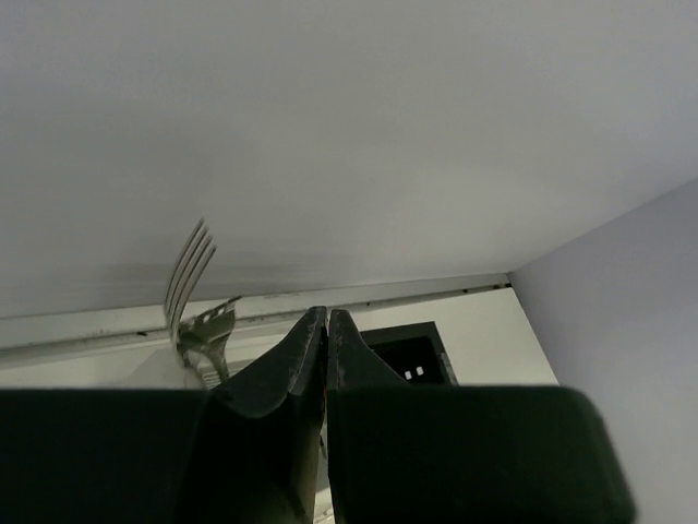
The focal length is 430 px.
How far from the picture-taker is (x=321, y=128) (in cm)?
21.1

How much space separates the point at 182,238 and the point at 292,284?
0.545 feet

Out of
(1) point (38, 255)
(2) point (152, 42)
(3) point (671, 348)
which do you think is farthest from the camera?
(3) point (671, 348)

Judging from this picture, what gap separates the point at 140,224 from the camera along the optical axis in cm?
23.7

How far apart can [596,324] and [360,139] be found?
63.4cm

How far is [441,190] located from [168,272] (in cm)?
21.3

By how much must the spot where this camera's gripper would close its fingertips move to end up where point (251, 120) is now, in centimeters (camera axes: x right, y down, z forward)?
(-3.6, -8.3, 3.9)

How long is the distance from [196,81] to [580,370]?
0.754 meters

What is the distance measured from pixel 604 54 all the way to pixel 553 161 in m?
0.126

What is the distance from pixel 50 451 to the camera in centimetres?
3.1

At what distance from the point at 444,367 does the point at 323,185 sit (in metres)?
0.162

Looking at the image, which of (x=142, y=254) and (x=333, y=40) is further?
(x=142, y=254)

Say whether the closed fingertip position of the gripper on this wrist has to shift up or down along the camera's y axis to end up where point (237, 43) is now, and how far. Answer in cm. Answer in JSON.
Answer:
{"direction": "up", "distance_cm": 9.7}

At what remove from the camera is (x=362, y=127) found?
22.1 cm

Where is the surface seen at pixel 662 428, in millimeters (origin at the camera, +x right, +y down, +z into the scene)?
(478, 240, 634)

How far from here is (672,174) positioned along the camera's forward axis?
0.534 m

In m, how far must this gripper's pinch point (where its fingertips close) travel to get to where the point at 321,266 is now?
0.254

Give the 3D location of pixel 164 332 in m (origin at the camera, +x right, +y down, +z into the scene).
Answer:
(-0.145, 0.051, 0.340)

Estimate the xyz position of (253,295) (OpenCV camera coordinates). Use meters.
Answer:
(-0.087, 0.025, 0.407)

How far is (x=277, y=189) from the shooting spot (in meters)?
0.252

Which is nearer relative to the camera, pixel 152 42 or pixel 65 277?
pixel 152 42

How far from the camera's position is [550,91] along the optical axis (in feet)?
0.824

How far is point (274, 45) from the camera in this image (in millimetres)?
156

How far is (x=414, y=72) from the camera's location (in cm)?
19.5

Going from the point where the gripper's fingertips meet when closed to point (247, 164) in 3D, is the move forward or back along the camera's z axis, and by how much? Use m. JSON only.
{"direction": "forward", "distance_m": 0.070}

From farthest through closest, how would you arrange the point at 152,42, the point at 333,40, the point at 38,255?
the point at 38,255 → the point at 333,40 → the point at 152,42

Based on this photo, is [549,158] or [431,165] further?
[549,158]
